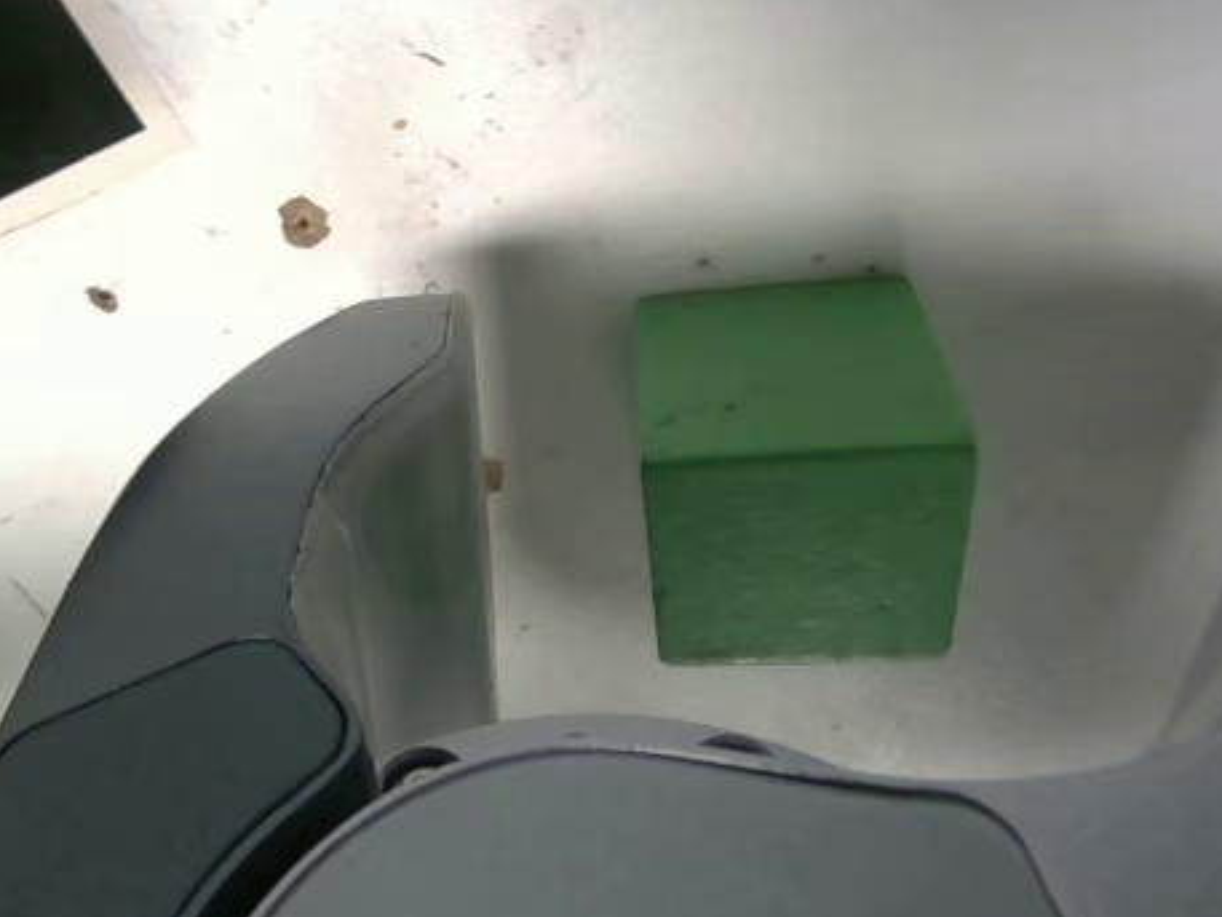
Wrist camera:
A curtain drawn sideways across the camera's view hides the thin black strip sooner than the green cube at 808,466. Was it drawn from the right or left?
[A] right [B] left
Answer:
B
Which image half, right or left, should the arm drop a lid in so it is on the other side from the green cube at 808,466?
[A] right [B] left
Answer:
B
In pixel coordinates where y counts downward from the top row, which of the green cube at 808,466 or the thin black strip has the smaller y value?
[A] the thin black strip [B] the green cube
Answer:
A
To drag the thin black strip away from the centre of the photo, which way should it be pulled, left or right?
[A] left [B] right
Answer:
A
